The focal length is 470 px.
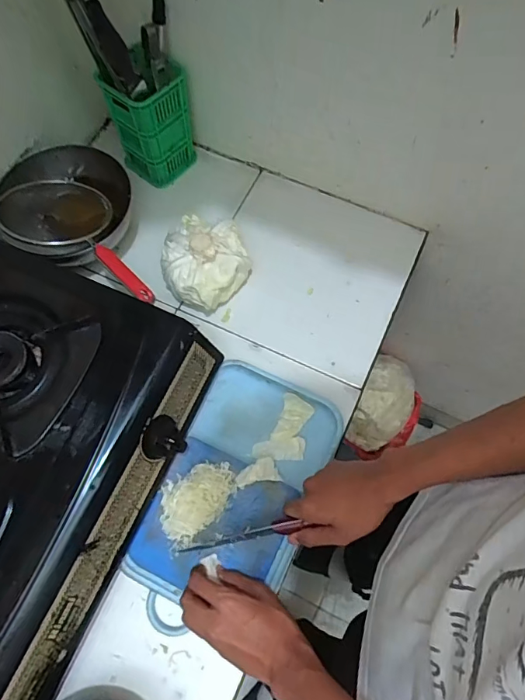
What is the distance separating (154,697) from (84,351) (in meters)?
0.409

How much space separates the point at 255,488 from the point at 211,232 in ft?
1.211

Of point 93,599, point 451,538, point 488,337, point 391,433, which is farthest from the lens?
point 391,433

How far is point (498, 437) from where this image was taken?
1.364 ft

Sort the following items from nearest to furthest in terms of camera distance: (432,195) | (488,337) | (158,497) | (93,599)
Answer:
(93,599) → (158,497) → (432,195) → (488,337)

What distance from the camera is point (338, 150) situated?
2.383ft

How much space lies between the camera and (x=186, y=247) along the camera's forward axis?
68.2 cm

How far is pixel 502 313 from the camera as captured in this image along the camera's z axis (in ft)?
2.852

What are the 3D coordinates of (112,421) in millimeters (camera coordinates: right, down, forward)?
(-174, 83, 543)

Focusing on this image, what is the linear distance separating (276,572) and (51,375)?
1.181ft

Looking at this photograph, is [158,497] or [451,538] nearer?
[451,538]

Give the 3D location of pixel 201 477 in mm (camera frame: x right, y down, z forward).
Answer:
(-77, 160, 590)

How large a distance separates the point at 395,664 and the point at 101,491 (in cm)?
34.2

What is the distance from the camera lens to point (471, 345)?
1.011m

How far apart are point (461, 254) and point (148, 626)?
28.61 inches

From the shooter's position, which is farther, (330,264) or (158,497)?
(330,264)

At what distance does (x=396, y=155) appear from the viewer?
2.277 feet

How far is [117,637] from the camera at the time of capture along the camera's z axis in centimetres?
56.5

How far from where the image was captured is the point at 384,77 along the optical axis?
60.3 cm

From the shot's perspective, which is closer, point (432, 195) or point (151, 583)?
point (151, 583)

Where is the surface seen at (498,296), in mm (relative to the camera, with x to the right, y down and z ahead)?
(422, -97, 841)

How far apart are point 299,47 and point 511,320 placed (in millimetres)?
593

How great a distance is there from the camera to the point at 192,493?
0.579m
